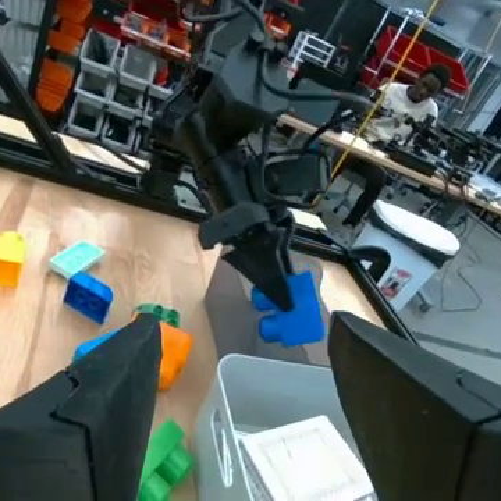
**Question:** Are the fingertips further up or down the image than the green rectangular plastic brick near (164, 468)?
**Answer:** up

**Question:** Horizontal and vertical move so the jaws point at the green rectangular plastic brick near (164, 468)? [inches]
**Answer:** 1.4 to the left, then 8.0 down

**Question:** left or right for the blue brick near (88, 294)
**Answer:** left

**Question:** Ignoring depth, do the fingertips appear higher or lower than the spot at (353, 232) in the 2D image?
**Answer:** lower

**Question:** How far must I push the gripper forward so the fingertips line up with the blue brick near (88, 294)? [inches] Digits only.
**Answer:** 12.0

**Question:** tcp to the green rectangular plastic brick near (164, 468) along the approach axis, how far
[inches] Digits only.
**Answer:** 6.0

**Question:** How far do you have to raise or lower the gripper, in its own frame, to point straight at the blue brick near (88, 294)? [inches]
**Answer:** 5.4 down

